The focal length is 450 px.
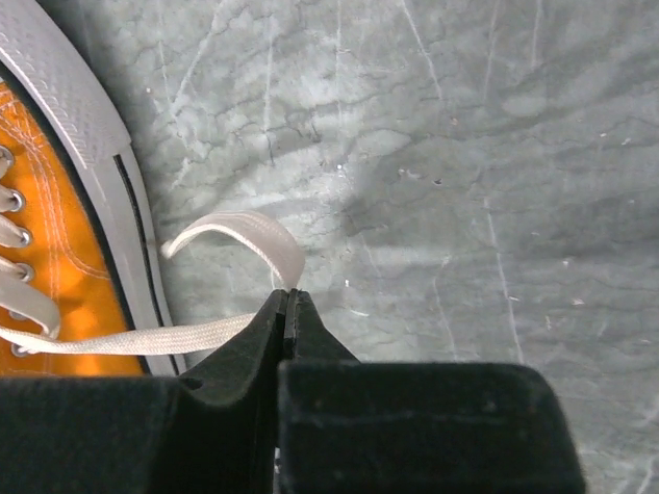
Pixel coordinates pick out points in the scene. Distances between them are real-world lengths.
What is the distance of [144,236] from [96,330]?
0.154 feet

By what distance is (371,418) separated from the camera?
1.28 inches

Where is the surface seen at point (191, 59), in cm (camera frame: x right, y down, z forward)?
(-4.6, -6.2, 14.7)

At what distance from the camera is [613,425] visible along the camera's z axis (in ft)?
0.53

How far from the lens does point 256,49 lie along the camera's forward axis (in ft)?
0.45

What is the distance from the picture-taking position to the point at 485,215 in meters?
0.14

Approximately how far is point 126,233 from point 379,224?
0.346ft

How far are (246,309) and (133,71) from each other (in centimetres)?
10.9

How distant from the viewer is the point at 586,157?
11.7cm

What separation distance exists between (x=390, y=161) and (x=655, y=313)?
0.287ft

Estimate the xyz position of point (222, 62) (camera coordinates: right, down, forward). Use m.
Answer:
(-0.035, -0.059, 0.143)

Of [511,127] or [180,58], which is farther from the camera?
[180,58]

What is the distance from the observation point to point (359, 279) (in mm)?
170

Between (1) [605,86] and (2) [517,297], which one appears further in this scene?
(2) [517,297]

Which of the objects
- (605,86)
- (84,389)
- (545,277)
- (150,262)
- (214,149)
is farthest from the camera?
(150,262)

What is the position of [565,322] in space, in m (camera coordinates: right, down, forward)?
(0.075, 0.024, 0.146)

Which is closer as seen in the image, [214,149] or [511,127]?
[511,127]

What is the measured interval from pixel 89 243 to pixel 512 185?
15.5cm

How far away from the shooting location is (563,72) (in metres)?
0.11

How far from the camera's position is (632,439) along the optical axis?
16.1cm

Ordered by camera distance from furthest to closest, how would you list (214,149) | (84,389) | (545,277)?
(214,149) > (545,277) > (84,389)

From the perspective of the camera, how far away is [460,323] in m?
0.16

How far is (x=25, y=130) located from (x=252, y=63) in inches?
3.20
